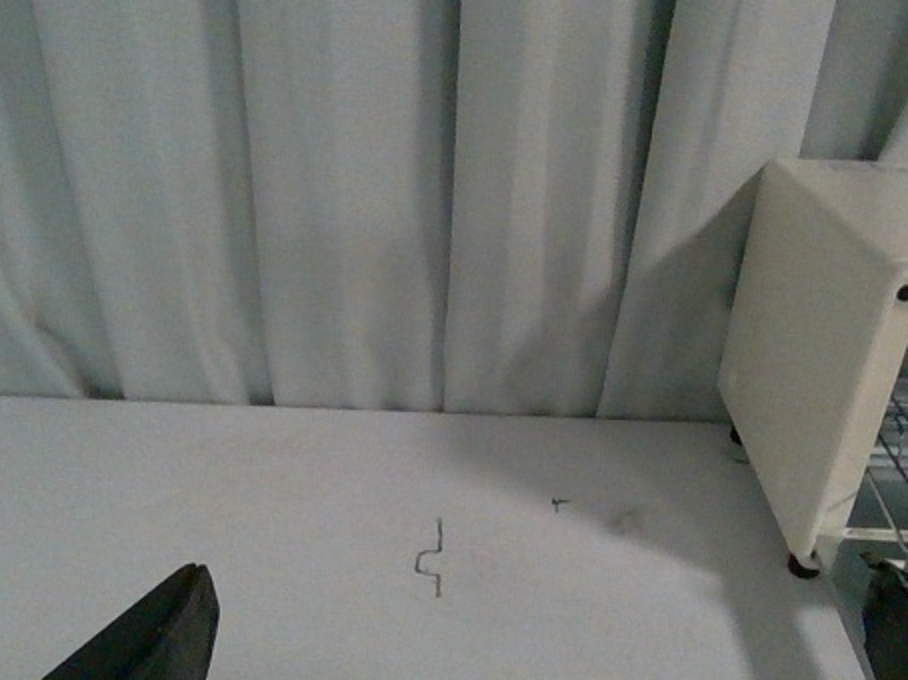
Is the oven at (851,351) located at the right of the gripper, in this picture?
yes
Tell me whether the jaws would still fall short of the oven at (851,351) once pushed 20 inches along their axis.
no
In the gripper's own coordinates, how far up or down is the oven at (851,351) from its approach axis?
4.0 inches down
